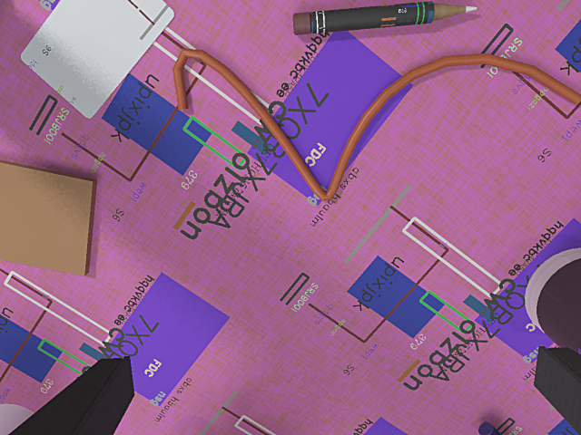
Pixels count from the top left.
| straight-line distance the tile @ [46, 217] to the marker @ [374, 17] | 241 millimeters. |
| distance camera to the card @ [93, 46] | 253 millimeters. |
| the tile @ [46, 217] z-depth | 276 millimeters. |
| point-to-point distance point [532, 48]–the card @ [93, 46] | 265 millimeters. |
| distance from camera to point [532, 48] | 251 millimeters. |
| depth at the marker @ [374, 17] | 237 millimeters. |
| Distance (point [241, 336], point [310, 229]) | 96 millimeters. |
